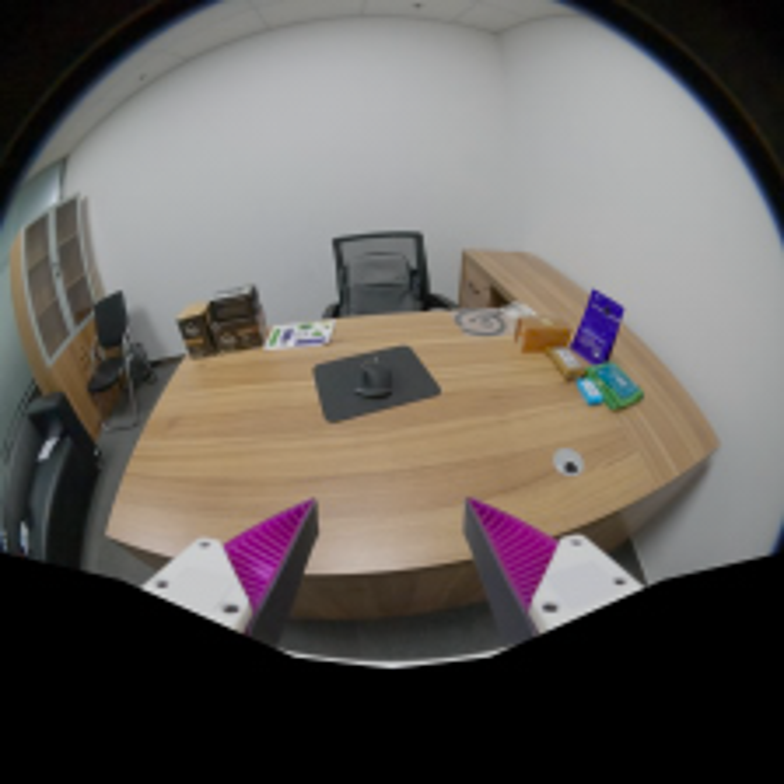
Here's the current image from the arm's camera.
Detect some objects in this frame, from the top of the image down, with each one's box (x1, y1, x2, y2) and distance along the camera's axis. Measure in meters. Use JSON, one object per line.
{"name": "black chair", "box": [322, 231, 458, 318], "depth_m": 1.246}
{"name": "brown cardboard box", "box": [210, 284, 259, 322], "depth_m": 0.734}
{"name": "blue packet", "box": [570, 290, 623, 364], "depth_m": 0.714}
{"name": "brown cardboard box", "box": [178, 301, 217, 357], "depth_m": 0.723}
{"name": "white printed paper", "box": [500, 301, 536, 318], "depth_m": 0.974}
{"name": "brown cardboard box", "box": [210, 312, 266, 354], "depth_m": 0.786}
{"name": "orange box", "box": [514, 315, 570, 354], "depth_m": 0.747}
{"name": "white printed paper", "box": [262, 318, 336, 350], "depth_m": 0.867}
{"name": "black mouse pad", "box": [312, 346, 441, 424], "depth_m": 0.693}
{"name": "brown cardboard box", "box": [546, 346, 588, 382], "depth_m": 0.696}
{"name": "black computer mouse", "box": [354, 357, 392, 399], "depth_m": 0.658}
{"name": "green packet", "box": [584, 364, 644, 410], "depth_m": 0.616}
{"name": "blue packet", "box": [578, 378, 602, 406], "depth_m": 0.642}

